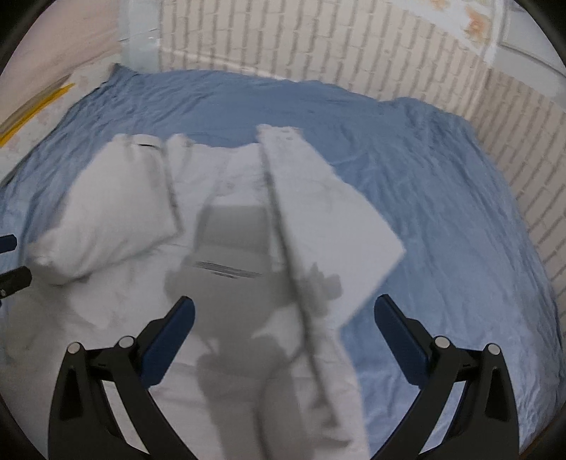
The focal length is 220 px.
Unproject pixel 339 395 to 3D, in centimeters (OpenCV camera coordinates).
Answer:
(4.4, 13.0, 13.4)

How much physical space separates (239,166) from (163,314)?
0.769ft

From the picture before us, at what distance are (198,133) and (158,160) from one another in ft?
0.797

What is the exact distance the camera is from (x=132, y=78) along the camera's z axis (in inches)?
27.34

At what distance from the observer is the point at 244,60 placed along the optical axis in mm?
808

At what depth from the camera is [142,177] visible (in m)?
0.242

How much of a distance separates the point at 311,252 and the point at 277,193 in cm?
8.7

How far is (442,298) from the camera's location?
0.922 ft

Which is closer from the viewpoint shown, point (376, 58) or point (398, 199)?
point (398, 199)

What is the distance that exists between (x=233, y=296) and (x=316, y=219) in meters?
0.130

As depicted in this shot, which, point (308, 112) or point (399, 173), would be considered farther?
point (308, 112)

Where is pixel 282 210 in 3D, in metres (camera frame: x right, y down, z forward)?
(-0.002, -0.025, 0.250)

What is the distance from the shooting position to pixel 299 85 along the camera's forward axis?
777 millimetres

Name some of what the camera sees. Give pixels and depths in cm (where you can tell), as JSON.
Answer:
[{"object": "white brick-pattern wall", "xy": [354, 50]}, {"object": "yellow strip", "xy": [39, 107]}, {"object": "blue sheet", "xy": [442, 219], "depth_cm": 39.8}]

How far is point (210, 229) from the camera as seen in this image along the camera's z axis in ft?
0.855

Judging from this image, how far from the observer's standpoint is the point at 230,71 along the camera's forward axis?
0.847 metres

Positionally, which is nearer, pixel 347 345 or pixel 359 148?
pixel 347 345

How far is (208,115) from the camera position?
0.532m
